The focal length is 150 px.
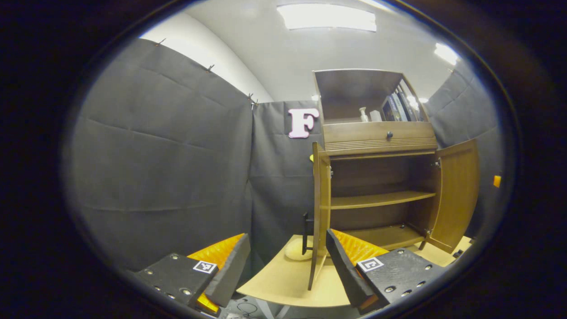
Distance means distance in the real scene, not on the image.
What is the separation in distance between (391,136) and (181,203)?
3.549ft

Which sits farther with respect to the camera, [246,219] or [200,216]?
[246,219]

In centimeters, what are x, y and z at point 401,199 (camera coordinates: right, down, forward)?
(54.4, 20.8, 48.3)

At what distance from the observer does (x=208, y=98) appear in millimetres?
894

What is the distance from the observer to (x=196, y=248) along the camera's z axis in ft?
1.820

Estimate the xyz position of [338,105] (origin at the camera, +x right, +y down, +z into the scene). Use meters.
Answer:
(0.422, -0.479, 0.999)

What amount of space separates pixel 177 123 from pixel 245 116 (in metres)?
0.771

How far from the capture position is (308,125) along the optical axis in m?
1.322

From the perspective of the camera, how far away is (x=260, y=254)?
1.018 m

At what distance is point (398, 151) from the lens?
1.619 feet

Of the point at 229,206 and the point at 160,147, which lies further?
the point at 229,206

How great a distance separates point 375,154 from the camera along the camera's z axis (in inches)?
21.15

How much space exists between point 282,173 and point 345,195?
0.564 metres

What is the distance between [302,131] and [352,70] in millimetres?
767

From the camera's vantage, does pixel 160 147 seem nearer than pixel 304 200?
Yes

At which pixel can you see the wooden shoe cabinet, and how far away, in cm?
(381, 139), 53.2 cm

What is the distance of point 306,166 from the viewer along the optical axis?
1.205 metres

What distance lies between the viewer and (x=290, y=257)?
2.037 ft
